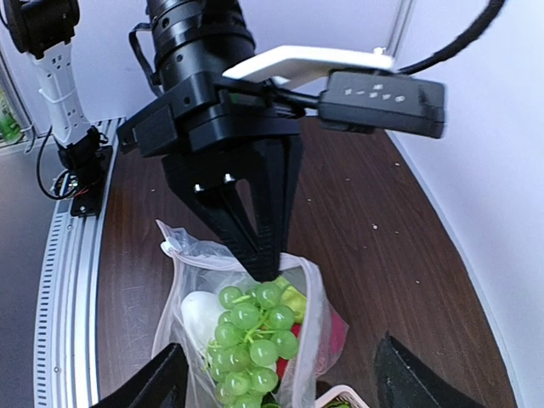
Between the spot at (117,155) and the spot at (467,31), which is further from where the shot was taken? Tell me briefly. Farther: the spot at (117,155)
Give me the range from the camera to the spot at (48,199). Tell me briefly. Maybe 0.500 m.
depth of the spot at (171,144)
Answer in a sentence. I'd say 0.110 m.
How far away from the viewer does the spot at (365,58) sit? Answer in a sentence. The depth is 0.099 m.
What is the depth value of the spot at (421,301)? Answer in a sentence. The depth is 0.456 m.
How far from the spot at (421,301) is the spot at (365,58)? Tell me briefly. Around 0.484 m.
